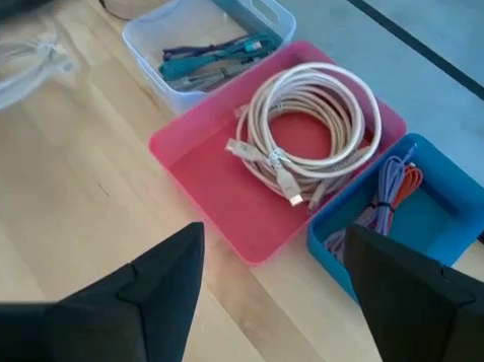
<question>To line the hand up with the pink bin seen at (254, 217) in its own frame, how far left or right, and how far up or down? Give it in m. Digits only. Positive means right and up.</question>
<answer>-0.002, -0.127</answer>
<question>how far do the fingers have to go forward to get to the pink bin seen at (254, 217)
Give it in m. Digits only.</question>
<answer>0.265</answer>
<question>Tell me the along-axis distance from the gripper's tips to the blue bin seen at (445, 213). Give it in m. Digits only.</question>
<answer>0.276</answer>
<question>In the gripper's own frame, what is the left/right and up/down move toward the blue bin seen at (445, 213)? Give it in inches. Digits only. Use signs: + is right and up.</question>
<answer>9.5, -5.0</answer>
